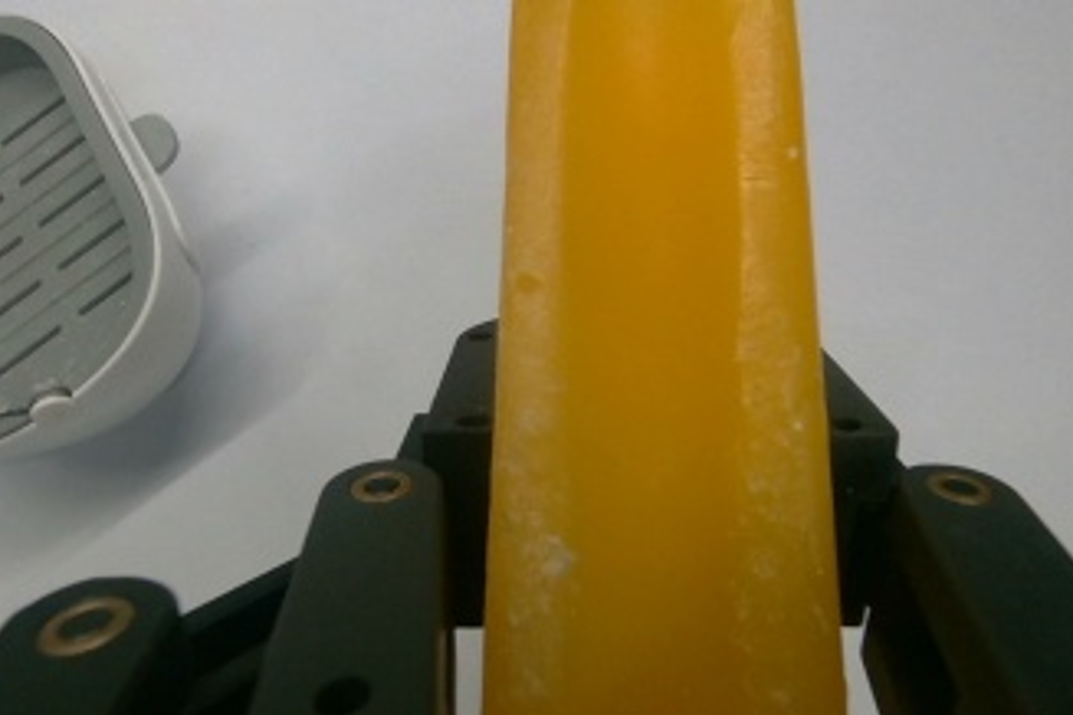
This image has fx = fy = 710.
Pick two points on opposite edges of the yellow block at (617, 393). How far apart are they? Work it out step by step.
True span: about 3.4 cm
Endpoints: (500, 393), (821, 393)
Span in the image = 821 - 500 = 321 px
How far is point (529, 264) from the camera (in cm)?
7.8
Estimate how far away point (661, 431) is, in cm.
7.2
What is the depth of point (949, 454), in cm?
22.4
